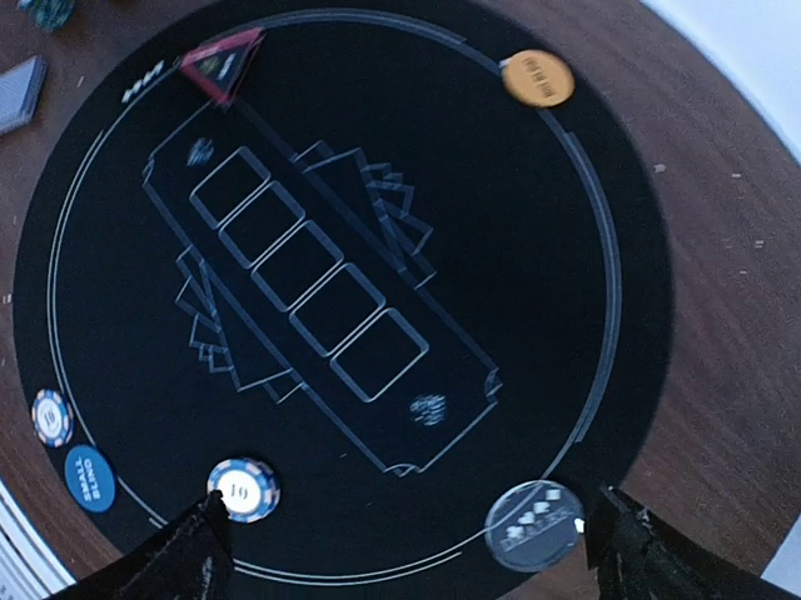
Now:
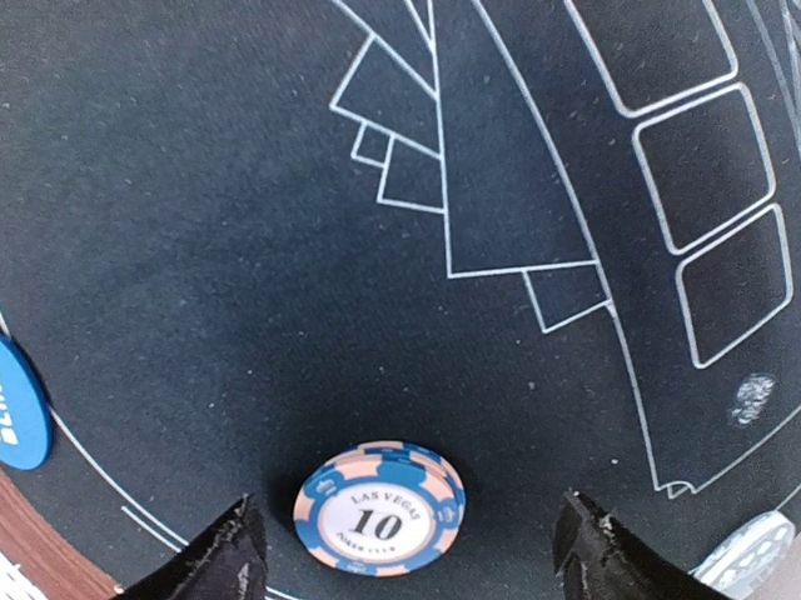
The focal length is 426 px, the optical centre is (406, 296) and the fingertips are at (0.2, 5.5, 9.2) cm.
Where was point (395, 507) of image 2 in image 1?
[243, 482]
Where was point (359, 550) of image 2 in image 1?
[236, 506]
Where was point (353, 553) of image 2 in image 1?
[235, 508]
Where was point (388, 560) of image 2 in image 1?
[250, 511]
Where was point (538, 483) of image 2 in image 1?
[306, 470]
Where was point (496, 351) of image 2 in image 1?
[264, 413]
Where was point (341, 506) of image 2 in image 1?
[223, 483]
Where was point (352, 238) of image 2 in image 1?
[205, 384]
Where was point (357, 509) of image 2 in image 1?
[229, 484]
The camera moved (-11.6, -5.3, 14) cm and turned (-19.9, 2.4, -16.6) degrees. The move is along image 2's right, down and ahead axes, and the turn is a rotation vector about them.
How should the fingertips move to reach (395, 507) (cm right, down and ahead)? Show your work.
Same point in image 1: (243, 482)
Lens distortion: too large to triangulate
Depth ≈ 8.9 cm
Right of the camera ≈ -0.2 cm
Down from the camera ≈ 4.8 cm
From the fingertips = (right, down, depth) - fingertips = (-0.2, 4.8, 8.9) - (0.2, 5.5, 9.2) = (-0.4, -0.7, -0.3) cm
Would closing now pinch that exact spot? yes
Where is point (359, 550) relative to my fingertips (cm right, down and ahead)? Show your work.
Same point in image 1: (236, 506)
Lens distortion: large, but it mostly cancels out here
With the camera's turn undone = (236, 506) rotated by (19.9, -2.4, 16.6) degrees = (200, 293)
Disparity in y = 293 - 550 = -257 px
Pixels from centre = 293 - 296 = -3 px
Depth = (focal length · move down - pixels from centre · move ahead) / disparity = (426 · (-5.3) - (-3) · 14) / (-257) = (-2257.8 - (-42)) / (-257) = -2215.8 / (-257) = 8.6 cm
Right of the camera ≈ -1.1 cm
Down from the camera ≈ 5.9 cm
From the fingertips = (right, down, depth) - fingertips = (-1.1, 5.9, 8.6) - (0.2, 5.5, 9.2) = (-1.3, 0.4, -0.6) cm
Would closing now pinch that exact spot? yes
